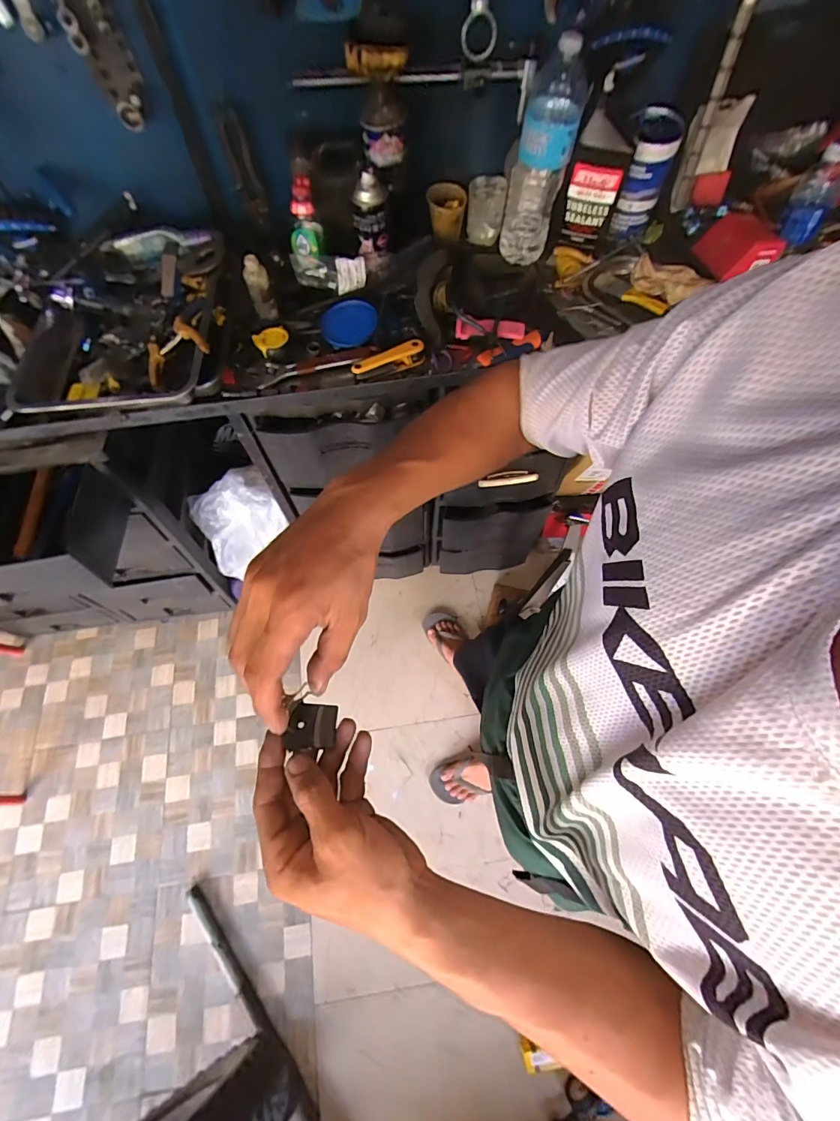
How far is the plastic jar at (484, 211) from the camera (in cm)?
90.2
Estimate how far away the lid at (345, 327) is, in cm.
82.0
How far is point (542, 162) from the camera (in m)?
0.742
